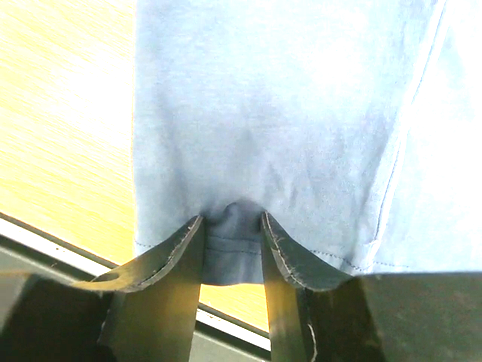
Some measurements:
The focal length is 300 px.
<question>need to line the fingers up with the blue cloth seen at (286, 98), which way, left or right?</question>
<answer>right</answer>
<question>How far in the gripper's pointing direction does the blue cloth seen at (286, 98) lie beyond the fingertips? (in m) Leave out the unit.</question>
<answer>0.032</answer>
